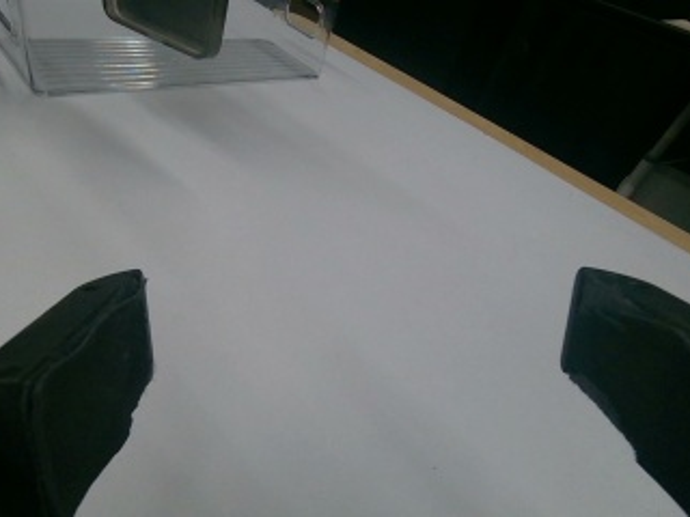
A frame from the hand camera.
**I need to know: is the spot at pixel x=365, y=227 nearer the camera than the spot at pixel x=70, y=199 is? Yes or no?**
no

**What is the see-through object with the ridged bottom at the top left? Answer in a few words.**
A clear plastic bin

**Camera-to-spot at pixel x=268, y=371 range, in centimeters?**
19

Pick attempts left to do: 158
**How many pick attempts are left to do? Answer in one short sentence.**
There are 158 pick attempts left to do.

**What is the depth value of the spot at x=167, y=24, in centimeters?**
22

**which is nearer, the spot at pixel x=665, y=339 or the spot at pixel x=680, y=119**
spot at pixel x=665, y=339

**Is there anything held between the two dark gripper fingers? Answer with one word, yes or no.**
No

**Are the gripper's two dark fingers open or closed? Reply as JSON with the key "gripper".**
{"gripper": "open"}

